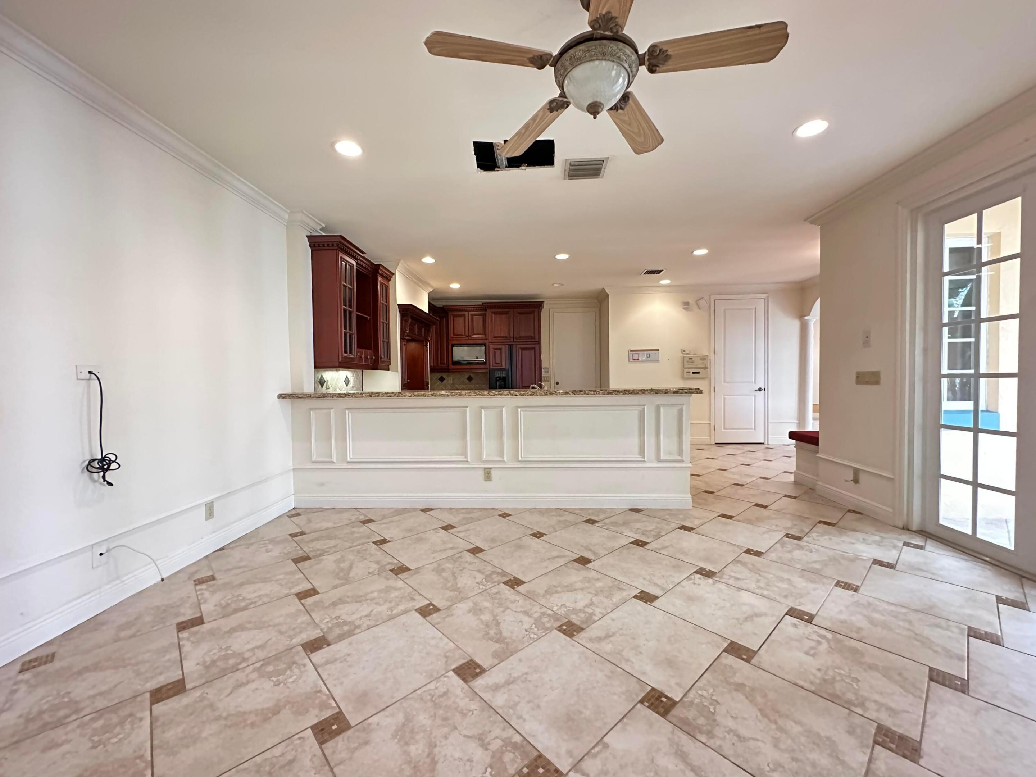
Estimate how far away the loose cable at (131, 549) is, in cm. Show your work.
Edges: (98, 552), (164, 579)
True span ≈ 39.7 cm
Span in the image = sqrt((164 - 98)^2 + (579 - 552)^2) = 71 px
Focal length ≈ 420 px
Distance from the camera = focal length * true span / span in the image = 420 * 39.7 / 71 = 234.8 cm
